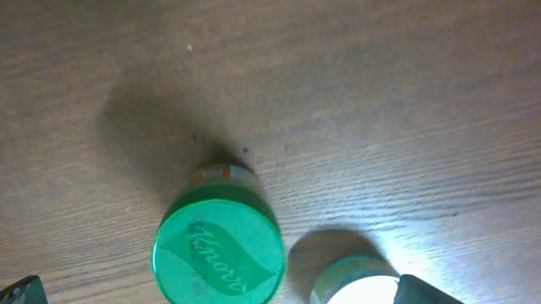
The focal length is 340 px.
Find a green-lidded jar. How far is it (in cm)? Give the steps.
Position in the image: (219, 249)
Edge pixels: (154, 273), (274, 220)
Apparent size = √((274 − 154)² + (273 − 220)²) = 131 px
True size ≈ 6.4 cm
Depth = focal length × true size ÷ apparent size = 340 × 6.4 ÷ 131 = 16.6 cm
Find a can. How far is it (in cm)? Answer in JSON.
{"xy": [351, 302], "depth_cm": 22.4}
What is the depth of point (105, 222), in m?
0.25
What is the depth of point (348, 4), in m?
0.21
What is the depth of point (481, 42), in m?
0.21
